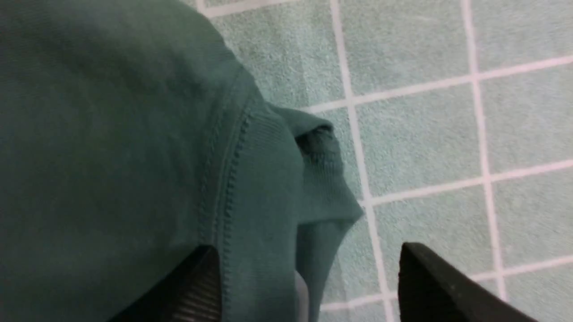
> Give the depth of the surface at (267,156) relative to the camera.
5.1 inches
> distance from camera to the surface at (532,143)?
6.3 inches
> In the actual world, the surface at (257,237) is how far from the surface at (267,156)?
1.0 inches
